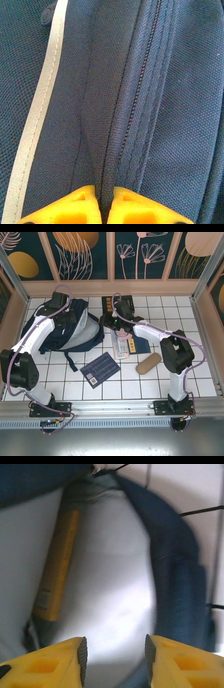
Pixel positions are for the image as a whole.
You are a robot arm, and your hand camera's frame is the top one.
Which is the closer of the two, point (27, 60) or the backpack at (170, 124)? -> the backpack at (170, 124)
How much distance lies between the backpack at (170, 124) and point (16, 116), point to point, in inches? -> Approximately 3.4 inches.
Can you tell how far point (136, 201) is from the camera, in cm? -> I'd estimate 7.6 centimetres.
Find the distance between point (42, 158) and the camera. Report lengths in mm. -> That's 117 millimetres.
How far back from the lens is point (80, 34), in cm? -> Around 12.9 centimetres.
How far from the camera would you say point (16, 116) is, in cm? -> Roughly 12.4 centimetres from the viewpoint.
